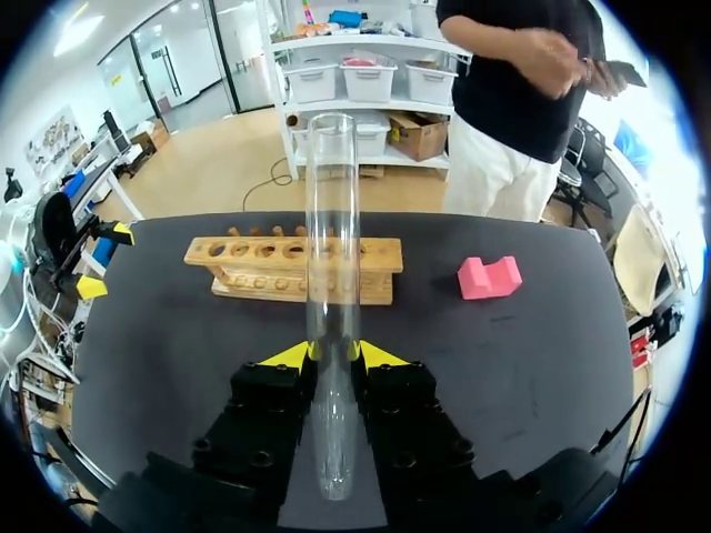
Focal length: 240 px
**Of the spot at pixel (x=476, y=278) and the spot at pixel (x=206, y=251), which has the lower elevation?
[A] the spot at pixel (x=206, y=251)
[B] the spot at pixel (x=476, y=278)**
[B]

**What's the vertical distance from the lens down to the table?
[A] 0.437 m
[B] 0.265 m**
[B]

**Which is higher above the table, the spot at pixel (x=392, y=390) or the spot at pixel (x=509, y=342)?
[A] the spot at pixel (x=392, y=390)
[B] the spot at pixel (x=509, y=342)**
[A]

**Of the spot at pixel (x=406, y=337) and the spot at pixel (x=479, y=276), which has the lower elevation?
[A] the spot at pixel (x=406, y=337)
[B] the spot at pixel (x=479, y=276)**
[A]

